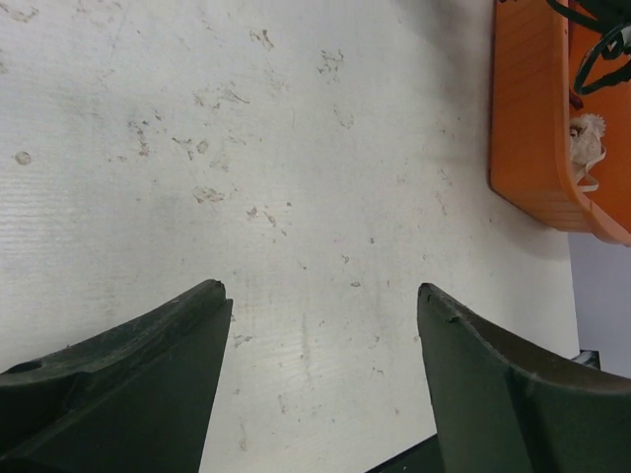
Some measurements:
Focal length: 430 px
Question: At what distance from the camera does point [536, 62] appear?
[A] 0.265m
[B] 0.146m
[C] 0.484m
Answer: [C] 0.484m

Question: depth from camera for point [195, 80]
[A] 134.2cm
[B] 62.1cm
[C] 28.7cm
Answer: [C] 28.7cm

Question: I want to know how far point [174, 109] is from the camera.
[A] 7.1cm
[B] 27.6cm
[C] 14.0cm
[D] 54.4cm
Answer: [B] 27.6cm

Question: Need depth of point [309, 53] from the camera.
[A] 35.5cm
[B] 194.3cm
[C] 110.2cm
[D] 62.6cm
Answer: [A] 35.5cm

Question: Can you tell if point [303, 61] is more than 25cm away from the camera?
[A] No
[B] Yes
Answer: [B] Yes

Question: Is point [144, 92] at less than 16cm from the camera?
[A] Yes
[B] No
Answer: [B] No

